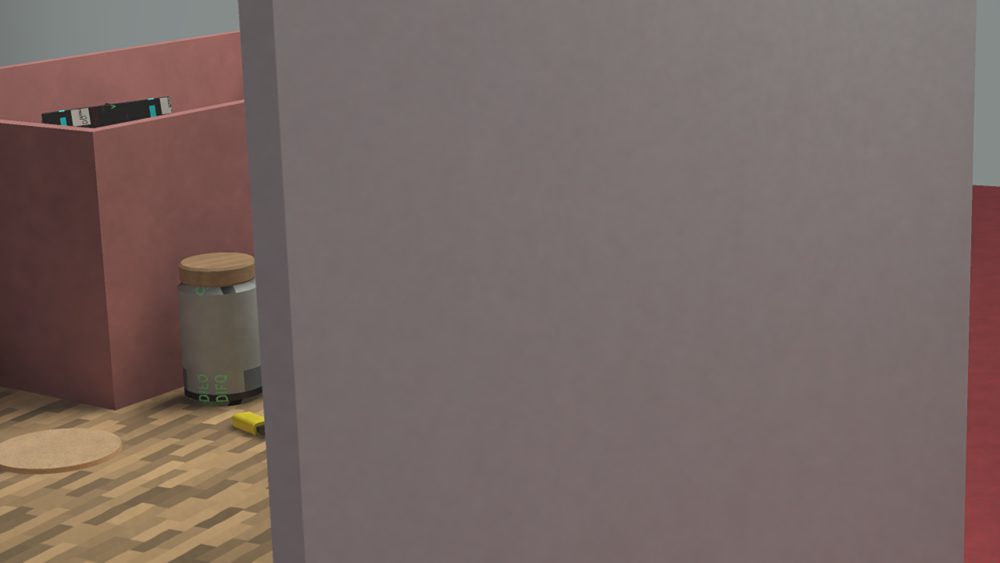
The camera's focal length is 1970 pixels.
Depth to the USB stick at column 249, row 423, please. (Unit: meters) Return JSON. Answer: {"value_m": 1.47}
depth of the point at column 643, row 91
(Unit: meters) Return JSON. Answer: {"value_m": 1.32}
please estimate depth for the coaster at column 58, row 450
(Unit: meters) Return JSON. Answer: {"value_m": 1.44}
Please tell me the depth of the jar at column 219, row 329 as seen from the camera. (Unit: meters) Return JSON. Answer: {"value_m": 1.52}
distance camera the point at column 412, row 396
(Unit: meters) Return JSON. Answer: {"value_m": 1.08}
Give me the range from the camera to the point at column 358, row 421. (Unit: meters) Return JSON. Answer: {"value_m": 1.03}
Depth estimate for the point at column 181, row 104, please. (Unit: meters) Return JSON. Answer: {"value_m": 2.10}
